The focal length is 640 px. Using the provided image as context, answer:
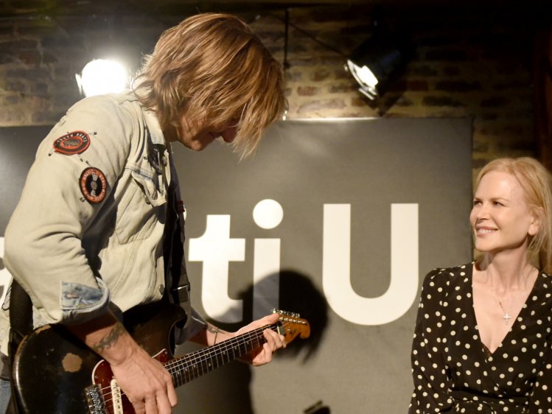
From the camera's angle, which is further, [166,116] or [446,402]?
[446,402]

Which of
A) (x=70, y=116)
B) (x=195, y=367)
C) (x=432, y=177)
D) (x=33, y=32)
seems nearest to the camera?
(x=70, y=116)

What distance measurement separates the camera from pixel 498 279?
7.89 feet

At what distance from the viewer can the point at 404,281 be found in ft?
11.3

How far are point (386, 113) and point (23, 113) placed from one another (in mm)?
2262

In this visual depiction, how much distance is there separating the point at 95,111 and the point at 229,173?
206cm

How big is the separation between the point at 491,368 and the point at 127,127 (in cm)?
149

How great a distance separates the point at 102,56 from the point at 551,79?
2.53 meters

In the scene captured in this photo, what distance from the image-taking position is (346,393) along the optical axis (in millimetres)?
3405

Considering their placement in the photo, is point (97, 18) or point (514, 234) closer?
point (514, 234)

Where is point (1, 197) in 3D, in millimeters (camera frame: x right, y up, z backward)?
(-1646, 60, -3912)

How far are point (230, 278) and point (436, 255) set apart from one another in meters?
1.15

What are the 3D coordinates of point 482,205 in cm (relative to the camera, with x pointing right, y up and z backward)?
(78, 1, -239)

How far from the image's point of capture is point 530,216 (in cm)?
236

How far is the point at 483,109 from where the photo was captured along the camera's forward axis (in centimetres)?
364

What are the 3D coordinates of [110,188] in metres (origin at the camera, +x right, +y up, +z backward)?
(-0.42, 0.05, -1.67)

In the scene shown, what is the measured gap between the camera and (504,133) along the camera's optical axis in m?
3.61

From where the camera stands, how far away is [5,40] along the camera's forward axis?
13.7 feet

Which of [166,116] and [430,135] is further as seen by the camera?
[430,135]

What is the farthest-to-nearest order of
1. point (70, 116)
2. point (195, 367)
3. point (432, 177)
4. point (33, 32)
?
point (33, 32), point (432, 177), point (195, 367), point (70, 116)

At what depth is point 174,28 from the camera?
75.7 inches

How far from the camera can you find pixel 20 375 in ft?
5.25

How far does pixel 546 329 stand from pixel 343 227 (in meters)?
1.45
